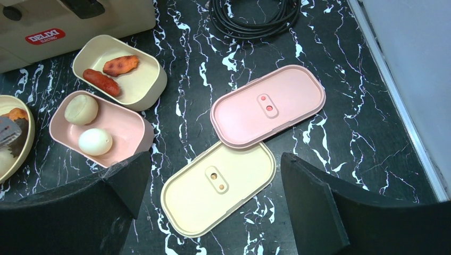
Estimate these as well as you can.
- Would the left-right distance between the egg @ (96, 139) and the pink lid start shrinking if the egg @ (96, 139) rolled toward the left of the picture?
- No.
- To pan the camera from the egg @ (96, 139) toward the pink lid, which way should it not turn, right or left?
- Left.
